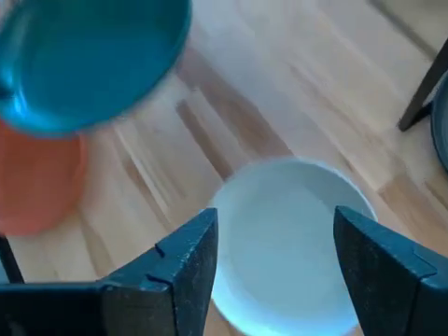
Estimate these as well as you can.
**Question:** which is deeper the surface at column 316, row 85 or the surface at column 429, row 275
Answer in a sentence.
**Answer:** Checking the surface at column 316, row 85 against the surface at column 429, row 275, the farther from the camera turns out to be the surface at column 316, row 85.

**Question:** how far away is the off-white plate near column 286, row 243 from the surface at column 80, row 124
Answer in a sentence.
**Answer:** From the surface at column 80, row 124 to the off-white plate near column 286, row 243 it is 240mm.

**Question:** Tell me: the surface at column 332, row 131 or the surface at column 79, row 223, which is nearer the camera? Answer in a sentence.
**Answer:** In the comparison between the surface at column 332, row 131 and the surface at column 79, row 223, the closer to the camera is the surface at column 332, row 131.

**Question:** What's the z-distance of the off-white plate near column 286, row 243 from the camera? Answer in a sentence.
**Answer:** From where the picture was taken, the off-white plate near column 286, row 243 is about 341mm away.

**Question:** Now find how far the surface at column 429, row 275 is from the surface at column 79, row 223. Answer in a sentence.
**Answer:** The 3D distance between the surface at column 79, row 223 and the surface at column 429, row 275 comes to 451mm.

